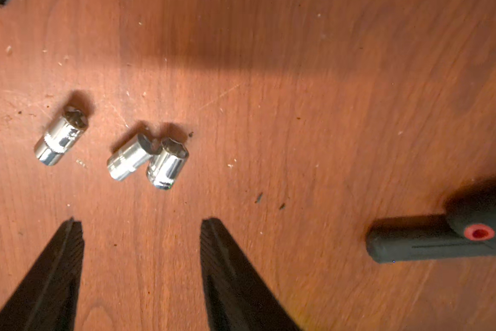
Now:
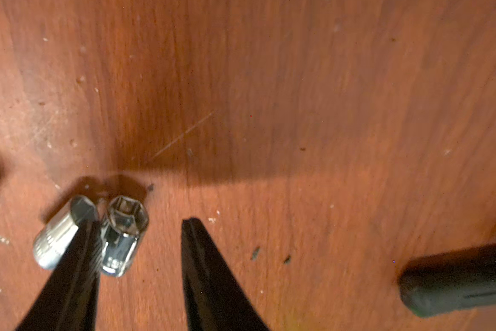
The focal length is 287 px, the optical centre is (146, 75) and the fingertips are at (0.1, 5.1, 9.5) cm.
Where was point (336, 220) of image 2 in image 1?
[320, 178]
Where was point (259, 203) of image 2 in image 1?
[264, 157]
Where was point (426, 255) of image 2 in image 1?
[387, 217]
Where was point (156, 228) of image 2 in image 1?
[190, 166]
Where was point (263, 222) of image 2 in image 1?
[266, 172]
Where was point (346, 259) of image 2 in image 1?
[326, 212]
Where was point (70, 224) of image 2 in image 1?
[137, 148]
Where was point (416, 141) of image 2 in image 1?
[378, 122]
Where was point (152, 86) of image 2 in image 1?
[201, 61]
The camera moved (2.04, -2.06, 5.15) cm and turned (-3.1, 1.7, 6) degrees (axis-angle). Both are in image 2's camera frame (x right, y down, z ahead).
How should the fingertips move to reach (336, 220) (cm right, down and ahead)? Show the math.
In image 1: (320, 178)
Lens distortion: small
Without the rotation = (320, 178) rotated by (3.1, -1.7, -6) degrees = (315, 142)
Shift in y = 142 - 220 = -78 px
Pixels from centre = 142 - 75 = 67 px
Depth = (focal length * move down - pixels from centre * move ahead) / shift = (287 * (-2.06) - 67 * 5.15) / (-78) = (-591.22 - 345.05) / (-78) = -936.27 / (-78) = 12.0 cm
Right of the camera ≈ 8.0 cm
Down from the camera ≈ 5.7 cm
Offset = (right, down, depth) - fingertips = (8.0, 5.7, 12.0) - (0.1, 5.1, 9.5) = (7.9, 0.6, 2.5) cm
Would closing now pinch that exact spot? no
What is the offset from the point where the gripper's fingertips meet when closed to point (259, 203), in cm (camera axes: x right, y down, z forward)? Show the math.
In image 1: (264, 157)
Lens distortion: small
Without the rotation = (264, 157) rotated by (3.1, -1.7, -6) degrees = (260, 128)
Shift in y = 128 - 203 = -75 px
Pixels from centre = 128 - 75 = 53 px
Depth = (focal length * move down - pixels from centre * move ahead) / shift = (287 * (-2.06) - 53 * 5.15) / (-75) = (-591.22 - 272.95) / (-75) = -864.17 / (-75) = 11.5 cm
Right of the camera ≈ 4.5 cm
Down from the camera ≈ 4.8 cm
Offset = (right, down, depth) - fingertips = (4.5, 4.8, 11.5) - (0.1, 5.1, 9.5) = (4.4, -0.3, 2.0) cm
Would closing now pinch that exact spot? no
